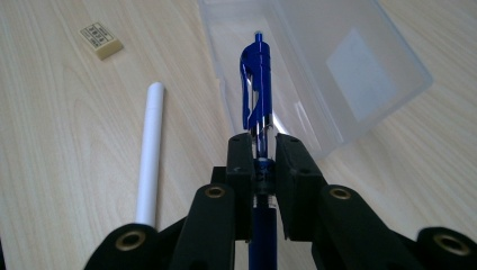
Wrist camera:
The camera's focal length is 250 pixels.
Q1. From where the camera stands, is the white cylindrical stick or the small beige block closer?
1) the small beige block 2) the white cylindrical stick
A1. 2) the white cylindrical stick

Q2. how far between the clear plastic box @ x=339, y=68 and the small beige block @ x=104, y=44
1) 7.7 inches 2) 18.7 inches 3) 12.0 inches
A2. 1) 7.7 inches

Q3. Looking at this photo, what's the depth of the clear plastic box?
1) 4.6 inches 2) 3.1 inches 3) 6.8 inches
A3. 3) 6.8 inches

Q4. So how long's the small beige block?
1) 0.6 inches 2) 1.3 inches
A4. 2) 1.3 inches

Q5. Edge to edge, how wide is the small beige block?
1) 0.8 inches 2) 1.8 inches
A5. 1) 0.8 inches

